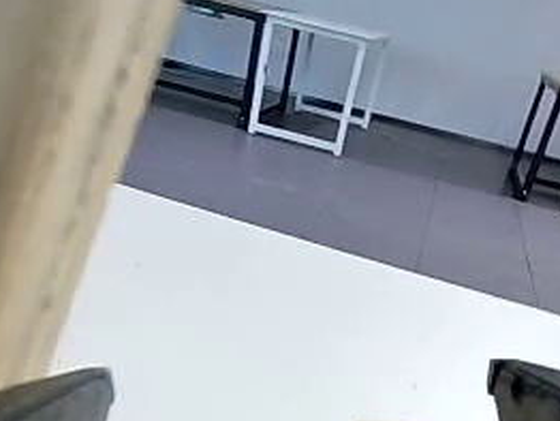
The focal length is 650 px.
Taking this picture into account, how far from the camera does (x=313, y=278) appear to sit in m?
0.399

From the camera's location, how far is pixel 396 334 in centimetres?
35.2

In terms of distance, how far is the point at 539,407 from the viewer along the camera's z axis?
0.080 meters

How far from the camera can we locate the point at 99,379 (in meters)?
0.096

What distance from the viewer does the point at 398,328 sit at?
1.182ft

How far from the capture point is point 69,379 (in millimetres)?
90

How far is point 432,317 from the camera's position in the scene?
1.237 feet
